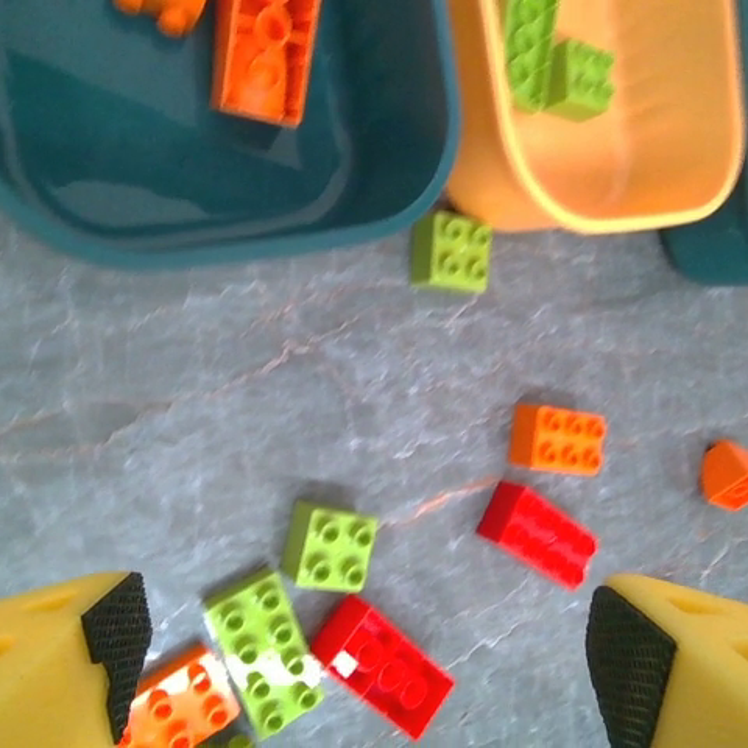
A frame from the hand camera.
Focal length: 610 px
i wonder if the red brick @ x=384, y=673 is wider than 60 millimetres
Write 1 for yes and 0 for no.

0

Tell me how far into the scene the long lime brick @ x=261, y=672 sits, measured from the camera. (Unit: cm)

Around 24.9 centimetres.

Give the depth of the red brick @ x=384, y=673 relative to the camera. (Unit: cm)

Around 26.7 centimetres.

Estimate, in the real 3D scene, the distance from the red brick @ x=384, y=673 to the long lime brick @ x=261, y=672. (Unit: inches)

Around 2.2 inches.

